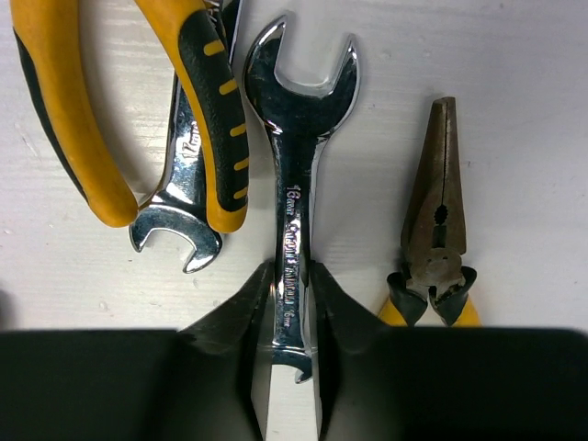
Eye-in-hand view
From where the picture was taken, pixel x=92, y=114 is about 10.1 centimetres away.
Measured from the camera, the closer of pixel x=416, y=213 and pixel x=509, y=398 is pixel x=509, y=398.
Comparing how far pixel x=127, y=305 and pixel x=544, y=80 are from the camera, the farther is pixel x=127, y=305.
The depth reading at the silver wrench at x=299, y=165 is 11.4 centimetres.
